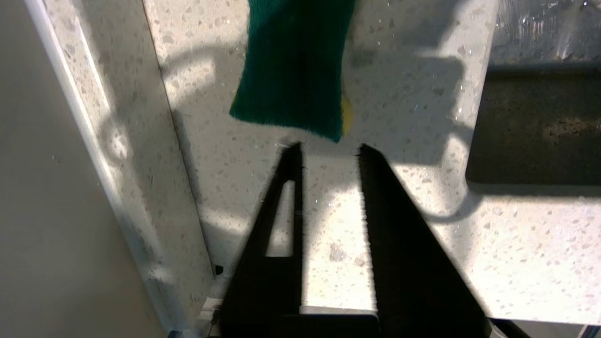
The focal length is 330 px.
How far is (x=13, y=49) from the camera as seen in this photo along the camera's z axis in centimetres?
11.7

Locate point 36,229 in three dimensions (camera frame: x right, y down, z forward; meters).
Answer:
(-0.100, 0.023, 0.125)

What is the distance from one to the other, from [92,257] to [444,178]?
0.186 m

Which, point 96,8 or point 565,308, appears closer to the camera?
point 96,8

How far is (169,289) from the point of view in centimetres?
19.4

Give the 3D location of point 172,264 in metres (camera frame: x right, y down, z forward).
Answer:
(-0.074, 0.056, 0.191)

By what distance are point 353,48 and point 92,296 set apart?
0.172 meters

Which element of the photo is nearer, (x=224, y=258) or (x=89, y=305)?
(x=89, y=305)

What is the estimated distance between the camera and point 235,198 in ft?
0.699

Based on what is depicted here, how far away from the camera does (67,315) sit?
13.9 cm

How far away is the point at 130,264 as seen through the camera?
0.179 m

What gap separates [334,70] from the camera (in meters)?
0.147

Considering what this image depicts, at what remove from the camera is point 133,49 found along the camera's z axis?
0.156 meters

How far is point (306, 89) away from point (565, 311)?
22.2 cm

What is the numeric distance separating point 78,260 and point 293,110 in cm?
11.6

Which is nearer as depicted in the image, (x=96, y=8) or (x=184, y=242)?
(x=96, y=8)

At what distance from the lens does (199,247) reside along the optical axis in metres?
0.221

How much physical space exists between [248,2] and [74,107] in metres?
0.088

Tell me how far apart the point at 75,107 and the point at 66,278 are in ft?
0.236

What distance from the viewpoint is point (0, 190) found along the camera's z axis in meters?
0.114

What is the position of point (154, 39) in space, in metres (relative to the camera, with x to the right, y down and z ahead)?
(-0.075, -0.067, 0.170)
